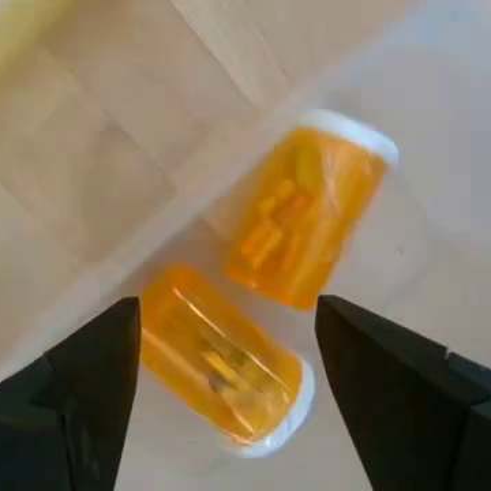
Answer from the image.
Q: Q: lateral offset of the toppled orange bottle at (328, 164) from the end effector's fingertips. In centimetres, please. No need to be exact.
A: right by 4
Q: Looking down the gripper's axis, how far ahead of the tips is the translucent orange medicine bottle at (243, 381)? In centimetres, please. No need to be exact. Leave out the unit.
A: 5
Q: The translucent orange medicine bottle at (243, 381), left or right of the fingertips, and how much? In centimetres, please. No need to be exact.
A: right by 1
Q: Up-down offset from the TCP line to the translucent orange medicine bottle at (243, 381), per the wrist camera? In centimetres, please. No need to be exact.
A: down by 5
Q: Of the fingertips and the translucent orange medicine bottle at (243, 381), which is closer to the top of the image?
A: the fingertips
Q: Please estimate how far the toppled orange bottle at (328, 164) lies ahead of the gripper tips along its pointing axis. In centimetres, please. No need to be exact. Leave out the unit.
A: 7
